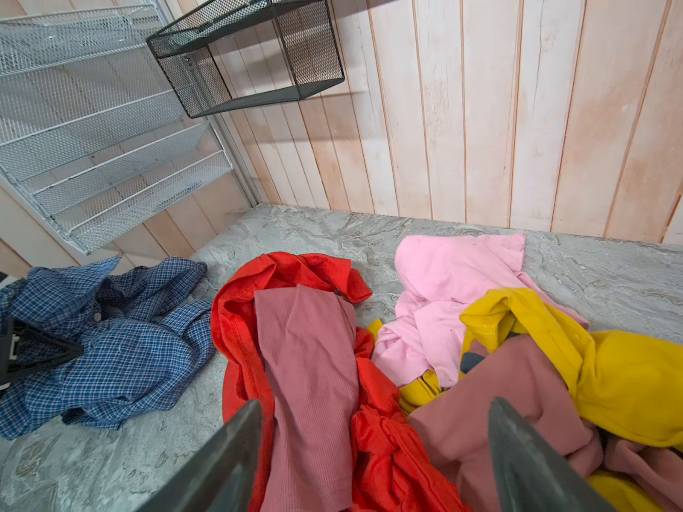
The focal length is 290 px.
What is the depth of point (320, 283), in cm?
42.3
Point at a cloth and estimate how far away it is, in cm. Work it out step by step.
Pixel: (147, 350)
Opposite edges: (90, 264), (107, 428)
Span in the image = sqrt((107 - 90)**2 + (428 - 264)**2) = 165 px
Real span ~ 21.7 cm
Distance from the camera = focal length * real span / span in the image = 290 * 21.7 / 165 = 38.1 cm
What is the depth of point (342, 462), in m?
0.234
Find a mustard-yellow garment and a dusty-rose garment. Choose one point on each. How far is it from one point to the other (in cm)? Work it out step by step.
Mustard-yellow garment: pixel (645, 386), depth ~ 20.3 cm
Dusty-rose garment: pixel (304, 317), depth ~ 33.7 cm
Offset in the image plane ~ 27.6 cm
Depth offset = 33.7 - 20.3 = 13.4 cm
Total distance = sqrt(offset in the image plane**2 + depth offset**2) = sqrt(27.6**2 + 13.4**2) = 30.7 cm
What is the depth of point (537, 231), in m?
0.467
